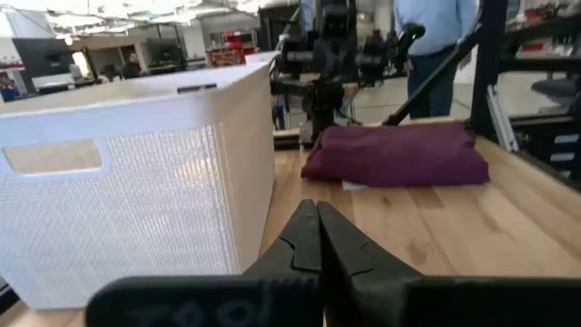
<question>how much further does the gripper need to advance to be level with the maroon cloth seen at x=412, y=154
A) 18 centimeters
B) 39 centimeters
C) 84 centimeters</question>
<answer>B) 39 centimeters</answer>
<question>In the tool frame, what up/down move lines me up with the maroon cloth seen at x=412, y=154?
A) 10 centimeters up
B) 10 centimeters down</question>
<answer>B) 10 centimeters down</answer>
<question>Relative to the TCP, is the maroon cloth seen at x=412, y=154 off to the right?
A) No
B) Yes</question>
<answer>B) Yes</answer>
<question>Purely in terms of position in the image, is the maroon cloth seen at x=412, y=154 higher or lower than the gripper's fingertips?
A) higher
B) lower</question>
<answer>A) higher</answer>
